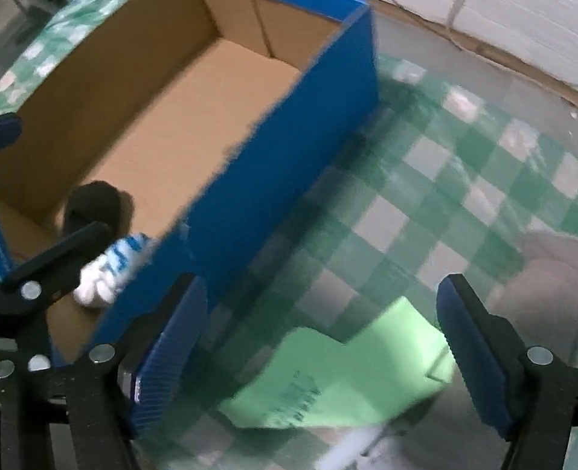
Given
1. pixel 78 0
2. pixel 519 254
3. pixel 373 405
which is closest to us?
pixel 373 405

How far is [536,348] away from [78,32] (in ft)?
2.079

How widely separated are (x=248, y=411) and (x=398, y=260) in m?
0.151

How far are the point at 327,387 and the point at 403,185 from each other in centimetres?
16.1

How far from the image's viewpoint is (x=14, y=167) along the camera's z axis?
28.4 cm

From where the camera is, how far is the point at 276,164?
22.6 cm

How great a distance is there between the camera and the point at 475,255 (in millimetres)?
264

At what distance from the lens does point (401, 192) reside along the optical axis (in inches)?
10.96

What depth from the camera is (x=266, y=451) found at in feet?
0.776

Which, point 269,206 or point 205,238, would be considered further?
point 269,206

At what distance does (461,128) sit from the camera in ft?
0.933

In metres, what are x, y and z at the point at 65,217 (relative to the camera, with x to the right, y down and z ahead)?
(-0.194, -0.009, 0.282)

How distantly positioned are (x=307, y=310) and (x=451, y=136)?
184mm

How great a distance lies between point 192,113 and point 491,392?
1.146 ft

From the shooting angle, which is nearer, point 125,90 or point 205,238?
point 205,238

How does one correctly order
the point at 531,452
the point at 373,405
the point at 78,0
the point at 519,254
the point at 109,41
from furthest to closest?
1. the point at 78,0
2. the point at 109,41
3. the point at 519,254
4. the point at 373,405
5. the point at 531,452

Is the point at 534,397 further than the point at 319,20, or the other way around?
the point at 319,20

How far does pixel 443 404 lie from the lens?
19.6 cm

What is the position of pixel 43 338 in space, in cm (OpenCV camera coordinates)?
(-8.1, 3.7, 10.1)

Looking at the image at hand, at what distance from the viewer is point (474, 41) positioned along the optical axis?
0.726 meters

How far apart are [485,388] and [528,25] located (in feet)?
2.763

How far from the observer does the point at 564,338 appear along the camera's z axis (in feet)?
0.620

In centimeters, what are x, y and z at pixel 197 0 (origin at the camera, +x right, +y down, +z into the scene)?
(-10.3, -24.4, 33.1)
